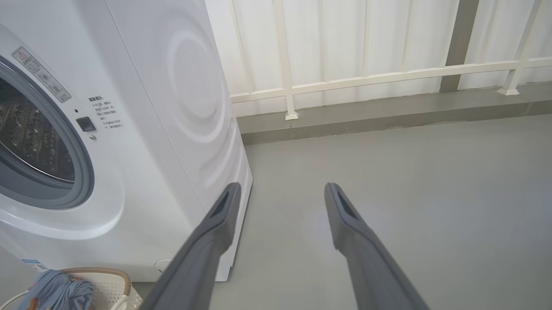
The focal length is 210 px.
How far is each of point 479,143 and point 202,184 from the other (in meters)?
1.02

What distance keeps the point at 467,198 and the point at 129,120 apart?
85.1 cm

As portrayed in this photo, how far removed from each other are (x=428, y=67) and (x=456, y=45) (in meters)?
0.14

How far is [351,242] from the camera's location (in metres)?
0.08

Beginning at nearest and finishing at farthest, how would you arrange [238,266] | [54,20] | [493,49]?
1. [54,20]
2. [238,266]
3. [493,49]

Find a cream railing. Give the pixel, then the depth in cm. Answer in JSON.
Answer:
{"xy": [367, 79], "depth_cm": 101.7}

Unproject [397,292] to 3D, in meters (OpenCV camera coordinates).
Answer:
(0.033, 0.038, 0.056)

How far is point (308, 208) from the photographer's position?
0.70 m

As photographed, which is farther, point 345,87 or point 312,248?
point 345,87

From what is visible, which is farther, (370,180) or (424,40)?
(424,40)

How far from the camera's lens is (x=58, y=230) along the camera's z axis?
460 millimetres

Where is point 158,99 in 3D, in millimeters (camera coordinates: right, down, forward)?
(-188, -88, 341)

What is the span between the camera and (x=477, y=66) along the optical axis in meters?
0.94

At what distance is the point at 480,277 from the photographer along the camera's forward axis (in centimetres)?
43.2

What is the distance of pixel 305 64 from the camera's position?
104.6cm

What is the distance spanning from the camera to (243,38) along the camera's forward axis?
1.00 m

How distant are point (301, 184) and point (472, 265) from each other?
1.679 feet

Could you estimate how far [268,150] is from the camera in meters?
1.07
